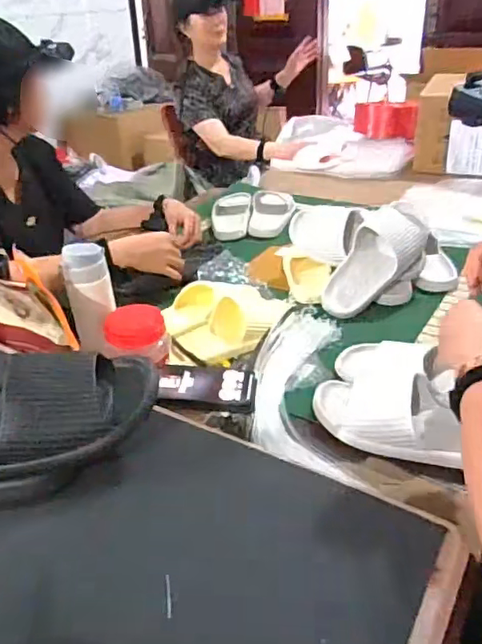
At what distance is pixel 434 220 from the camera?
5.292ft

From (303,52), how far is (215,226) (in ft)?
5.270

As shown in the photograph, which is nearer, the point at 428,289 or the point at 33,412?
the point at 33,412

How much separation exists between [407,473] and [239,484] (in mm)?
261

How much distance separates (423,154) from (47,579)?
69.34 inches

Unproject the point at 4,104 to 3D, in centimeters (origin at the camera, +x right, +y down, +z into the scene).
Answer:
(-49.5, -45.4, 116.4)

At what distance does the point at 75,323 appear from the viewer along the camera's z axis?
85.7 centimetres

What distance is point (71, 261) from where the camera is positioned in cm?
81.2

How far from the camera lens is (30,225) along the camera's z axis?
4.195ft

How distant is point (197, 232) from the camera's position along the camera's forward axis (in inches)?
53.32

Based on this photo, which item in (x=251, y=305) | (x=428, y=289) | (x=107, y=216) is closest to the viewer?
(x=251, y=305)

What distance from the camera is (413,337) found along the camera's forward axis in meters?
1.024

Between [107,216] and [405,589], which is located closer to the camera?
[405,589]

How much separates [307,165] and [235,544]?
1629mm

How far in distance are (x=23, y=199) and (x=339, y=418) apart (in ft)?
3.154

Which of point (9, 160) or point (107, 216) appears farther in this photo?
point (107, 216)

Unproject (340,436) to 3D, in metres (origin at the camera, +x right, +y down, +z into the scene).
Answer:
(0.132, 0.151, 0.766)

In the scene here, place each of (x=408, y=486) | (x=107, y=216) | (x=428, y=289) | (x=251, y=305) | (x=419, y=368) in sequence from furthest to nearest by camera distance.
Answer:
1. (x=107, y=216)
2. (x=428, y=289)
3. (x=251, y=305)
4. (x=419, y=368)
5. (x=408, y=486)

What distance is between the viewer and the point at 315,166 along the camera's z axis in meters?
1.940

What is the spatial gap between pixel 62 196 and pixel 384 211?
794mm

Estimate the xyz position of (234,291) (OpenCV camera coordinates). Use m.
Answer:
(-0.012, -0.055, 1.027)

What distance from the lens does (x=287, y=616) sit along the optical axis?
0.466 meters

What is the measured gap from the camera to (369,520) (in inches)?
20.34
